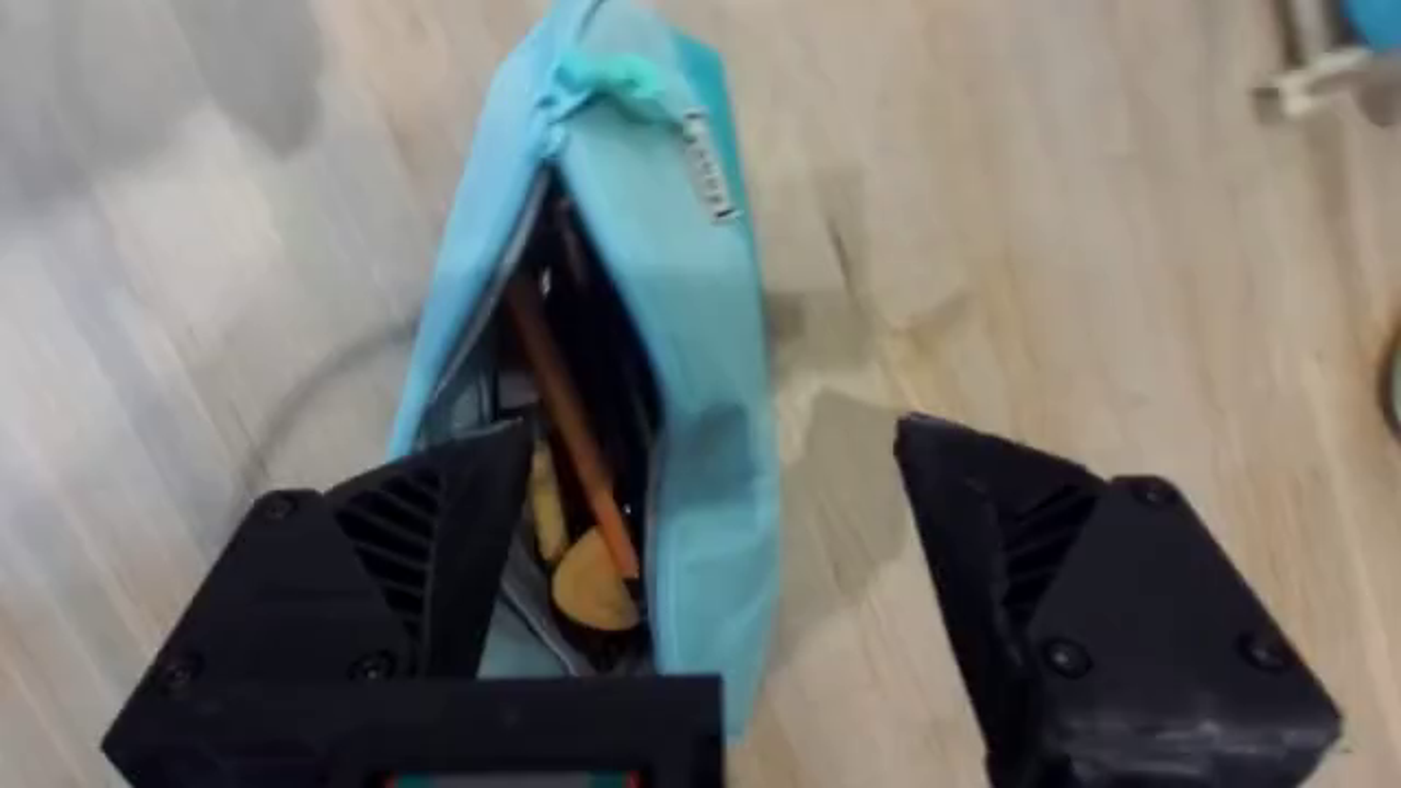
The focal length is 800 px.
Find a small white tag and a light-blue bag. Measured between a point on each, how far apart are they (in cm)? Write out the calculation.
Small white tag: pixel (708, 174), depth: about 24.1 cm
Light-blue bag: pixel (605, 117), depth: about 19.6 cm
Difference in the image plane: about 2.5 cm
Depth difference = 24.1 - 19.6 = 4.5 cm
Distance = sqrt(difference in the image plane^2 + depth difference^2) = sqrt(2.5^2 + 4.5^2) = 5.1 cm
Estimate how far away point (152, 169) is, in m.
0.26
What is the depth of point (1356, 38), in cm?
32.4
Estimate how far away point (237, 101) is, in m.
0.26
